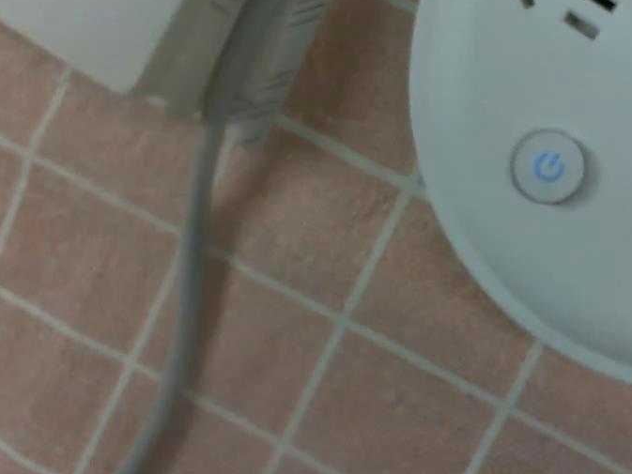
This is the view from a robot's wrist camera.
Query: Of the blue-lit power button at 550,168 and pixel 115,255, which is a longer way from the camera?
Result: pixel 115,255
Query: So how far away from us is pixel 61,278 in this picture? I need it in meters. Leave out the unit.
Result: 0.245
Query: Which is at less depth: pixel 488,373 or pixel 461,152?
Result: pixel 461,152
